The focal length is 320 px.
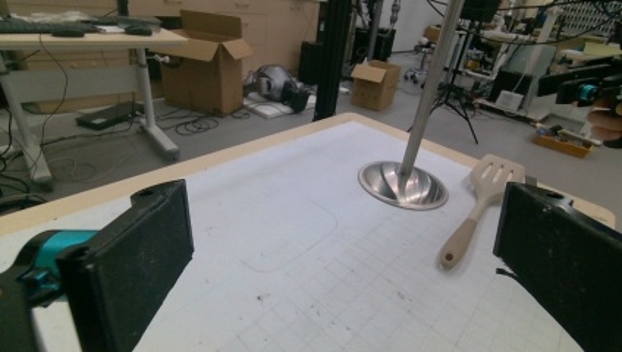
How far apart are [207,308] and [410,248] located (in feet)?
0.810

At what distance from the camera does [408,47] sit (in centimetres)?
444.7

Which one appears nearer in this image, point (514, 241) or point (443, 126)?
point (514, 241)

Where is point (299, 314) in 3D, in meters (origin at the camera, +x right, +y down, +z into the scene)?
(-0.011, 0.132, 0.303)

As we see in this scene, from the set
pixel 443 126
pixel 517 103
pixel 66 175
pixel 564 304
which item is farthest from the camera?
pixel 517 103

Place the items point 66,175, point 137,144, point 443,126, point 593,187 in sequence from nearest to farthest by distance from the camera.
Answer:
point 66,175
point 137,144
point 593,187
point 443,126

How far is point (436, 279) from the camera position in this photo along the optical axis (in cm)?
36.2

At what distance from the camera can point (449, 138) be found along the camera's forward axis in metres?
2.563

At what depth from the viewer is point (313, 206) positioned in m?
0.457

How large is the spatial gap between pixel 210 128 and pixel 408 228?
6.349ft

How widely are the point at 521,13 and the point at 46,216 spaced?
4.662 metres

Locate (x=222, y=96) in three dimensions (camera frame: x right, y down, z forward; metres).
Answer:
(-0.638, -0.574, 2.279)

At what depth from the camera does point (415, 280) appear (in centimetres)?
35.6

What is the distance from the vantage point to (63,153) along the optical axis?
5.525 ft

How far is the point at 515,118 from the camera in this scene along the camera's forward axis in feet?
10.849

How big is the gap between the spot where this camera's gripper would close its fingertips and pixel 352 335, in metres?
0.226

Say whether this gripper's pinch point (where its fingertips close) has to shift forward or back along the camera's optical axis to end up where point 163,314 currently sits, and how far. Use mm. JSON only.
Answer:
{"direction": "forward", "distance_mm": 172}

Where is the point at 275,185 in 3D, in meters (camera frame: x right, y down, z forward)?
(-0.056, 0.014, 0.492)

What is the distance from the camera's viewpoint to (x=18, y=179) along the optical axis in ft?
4.711

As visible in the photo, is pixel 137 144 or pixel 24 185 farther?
pixel 137 144

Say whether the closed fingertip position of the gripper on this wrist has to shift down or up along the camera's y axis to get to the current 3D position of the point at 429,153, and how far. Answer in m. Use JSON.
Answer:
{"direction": "up", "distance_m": 0.056}

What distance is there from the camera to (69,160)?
1636mm

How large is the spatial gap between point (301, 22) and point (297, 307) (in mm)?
3419

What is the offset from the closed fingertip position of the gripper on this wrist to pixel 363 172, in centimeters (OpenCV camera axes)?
(8.0, -1.4, 43.7)

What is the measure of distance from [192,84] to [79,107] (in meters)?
0.761

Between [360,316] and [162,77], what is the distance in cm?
250.7

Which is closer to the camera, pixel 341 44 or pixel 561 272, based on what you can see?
pixel 561 272
